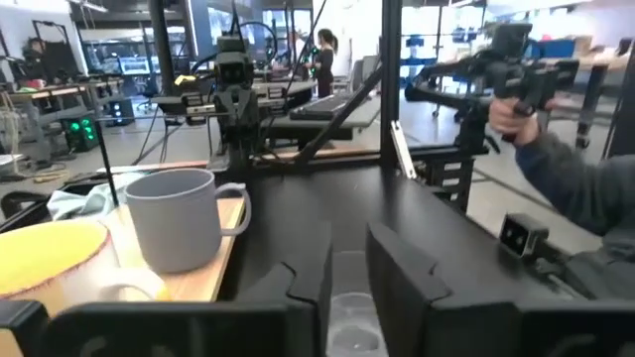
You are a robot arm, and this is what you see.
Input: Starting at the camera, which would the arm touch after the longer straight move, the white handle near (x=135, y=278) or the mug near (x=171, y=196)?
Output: the mug
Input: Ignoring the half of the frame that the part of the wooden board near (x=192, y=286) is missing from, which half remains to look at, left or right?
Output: left
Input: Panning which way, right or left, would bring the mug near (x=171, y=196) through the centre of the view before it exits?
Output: left
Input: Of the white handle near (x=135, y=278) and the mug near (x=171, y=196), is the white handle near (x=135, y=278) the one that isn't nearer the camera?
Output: no
